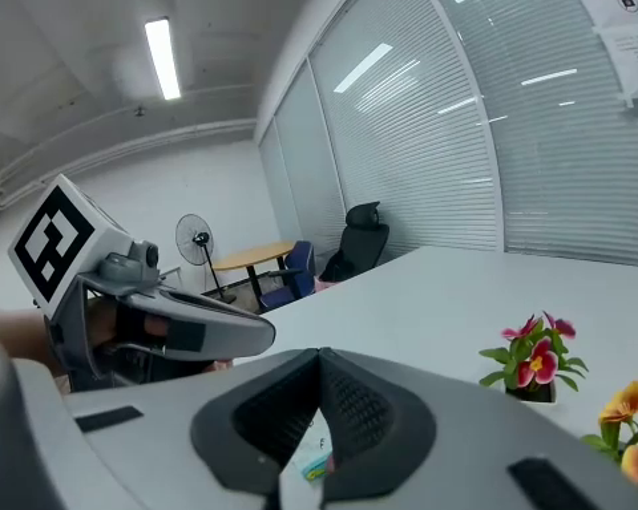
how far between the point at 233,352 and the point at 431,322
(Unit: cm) 45.3
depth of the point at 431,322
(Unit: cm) 42.7
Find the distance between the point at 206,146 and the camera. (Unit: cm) 289.7
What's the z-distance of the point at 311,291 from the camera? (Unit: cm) 155.9
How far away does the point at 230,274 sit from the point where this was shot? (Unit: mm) 3347
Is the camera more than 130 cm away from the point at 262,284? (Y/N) Y
